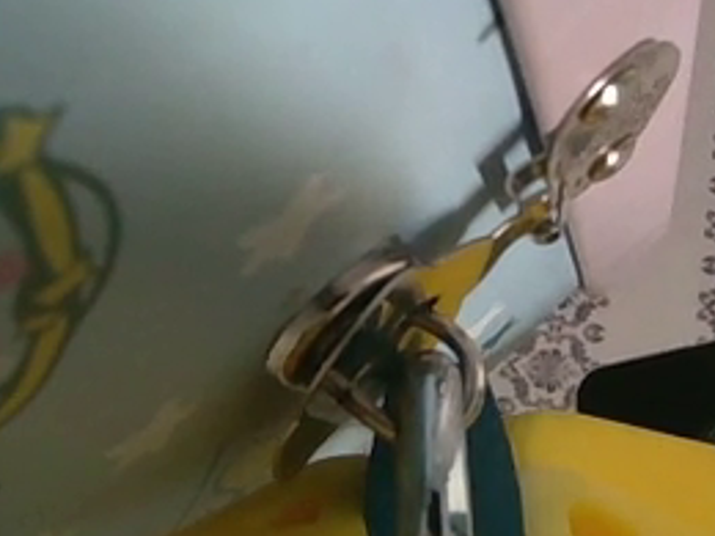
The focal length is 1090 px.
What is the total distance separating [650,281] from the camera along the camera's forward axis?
0.767 metres

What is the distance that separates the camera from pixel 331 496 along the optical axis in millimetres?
86

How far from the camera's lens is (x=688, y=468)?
0.414 ft

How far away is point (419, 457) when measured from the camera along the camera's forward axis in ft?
0.259

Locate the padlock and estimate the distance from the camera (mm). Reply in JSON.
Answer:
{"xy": [427, 501], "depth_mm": 78}

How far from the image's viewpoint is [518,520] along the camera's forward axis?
0.267 ft

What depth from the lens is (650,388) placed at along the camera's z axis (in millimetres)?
217

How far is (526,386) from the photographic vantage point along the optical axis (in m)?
0.773
